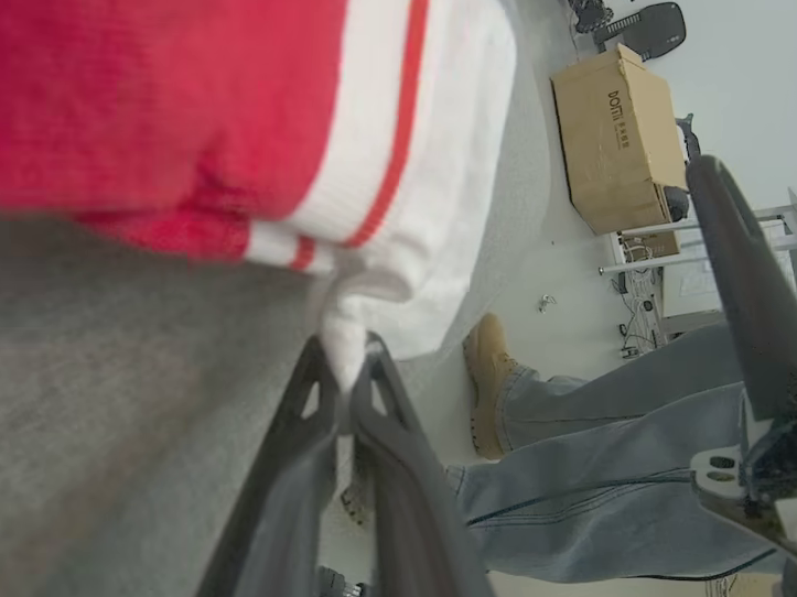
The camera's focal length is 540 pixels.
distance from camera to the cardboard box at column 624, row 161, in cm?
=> 191.4 centimetres.
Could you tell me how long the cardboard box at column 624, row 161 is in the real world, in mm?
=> 668 millimetres.
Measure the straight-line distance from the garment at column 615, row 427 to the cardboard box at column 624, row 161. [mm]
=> 1634 millimetres.
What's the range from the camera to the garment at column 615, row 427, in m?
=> 0.626 metres.
